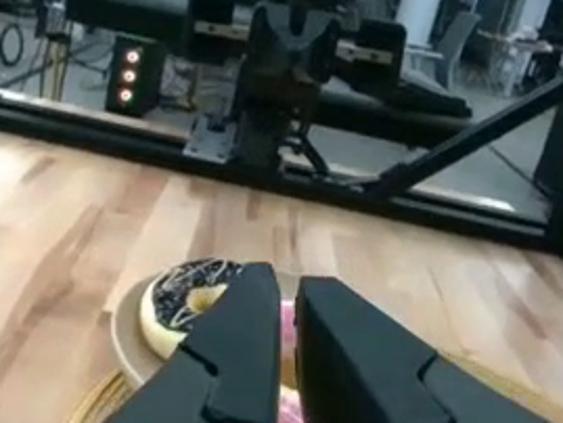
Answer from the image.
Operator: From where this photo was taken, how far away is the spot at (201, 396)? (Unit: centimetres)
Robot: 6.4 centimetres
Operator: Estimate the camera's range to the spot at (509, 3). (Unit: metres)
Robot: 4.720 metres
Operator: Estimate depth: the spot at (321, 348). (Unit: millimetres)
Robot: 85 millimetres
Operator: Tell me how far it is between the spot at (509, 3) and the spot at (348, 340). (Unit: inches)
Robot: 201.0 inches
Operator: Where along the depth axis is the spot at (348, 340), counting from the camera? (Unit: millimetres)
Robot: 79 millimetres
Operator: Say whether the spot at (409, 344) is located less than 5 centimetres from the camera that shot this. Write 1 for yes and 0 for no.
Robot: 0
